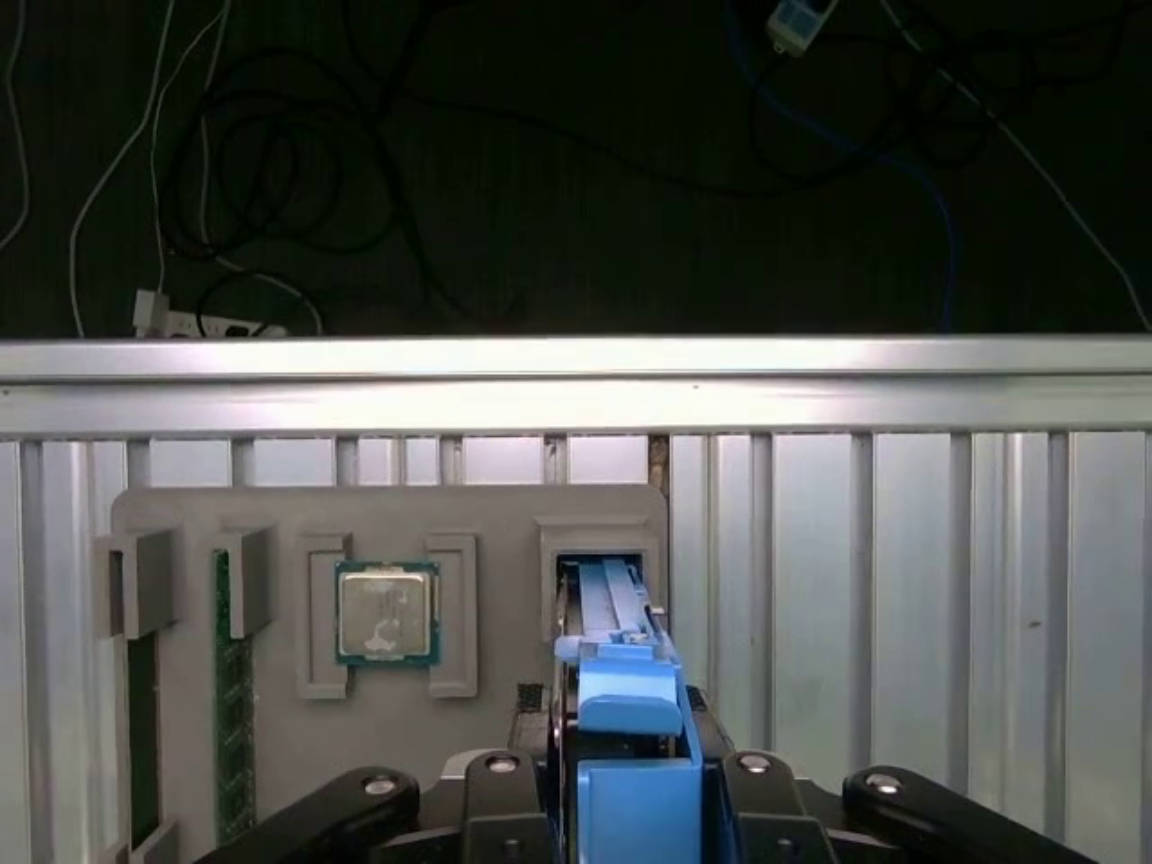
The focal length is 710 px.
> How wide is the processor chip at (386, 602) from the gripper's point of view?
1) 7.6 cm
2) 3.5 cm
2
